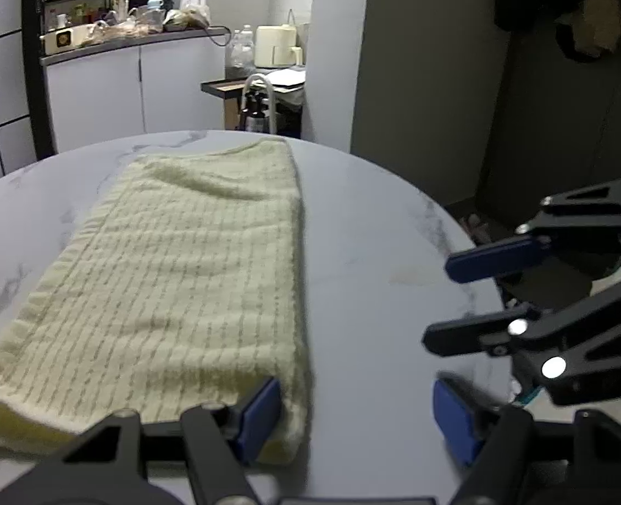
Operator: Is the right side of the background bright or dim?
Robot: Dim
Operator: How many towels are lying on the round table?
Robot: One
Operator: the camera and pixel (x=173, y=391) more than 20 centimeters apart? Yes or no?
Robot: No
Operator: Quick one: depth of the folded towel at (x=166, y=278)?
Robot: Somewhere near 23.2 centimeters.
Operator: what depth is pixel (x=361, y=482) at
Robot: Around 13.3 centimeters.
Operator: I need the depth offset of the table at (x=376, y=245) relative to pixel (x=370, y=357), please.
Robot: About 8.7 centimeters.
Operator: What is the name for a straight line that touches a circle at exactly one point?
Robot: It is called a tangent.
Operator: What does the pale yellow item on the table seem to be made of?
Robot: It seems to be made of soft, ribbed fabric.
